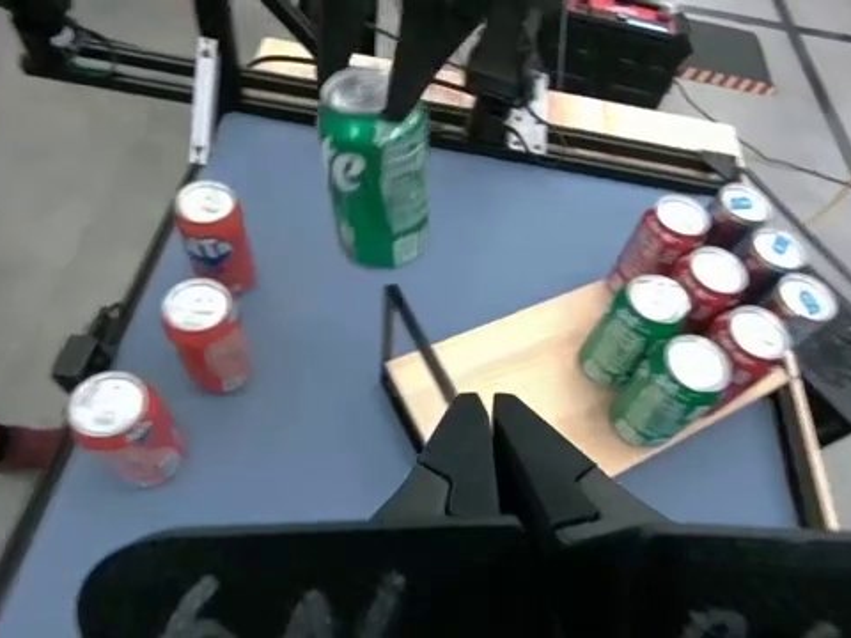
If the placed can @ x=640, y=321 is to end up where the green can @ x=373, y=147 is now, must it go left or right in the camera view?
left
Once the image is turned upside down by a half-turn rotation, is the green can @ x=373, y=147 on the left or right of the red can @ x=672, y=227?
right
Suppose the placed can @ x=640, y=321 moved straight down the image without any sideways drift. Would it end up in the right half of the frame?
yes
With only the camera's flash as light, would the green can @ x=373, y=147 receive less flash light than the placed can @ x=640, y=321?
no
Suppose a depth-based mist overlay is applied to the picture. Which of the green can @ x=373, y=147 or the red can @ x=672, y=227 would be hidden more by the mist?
the red can
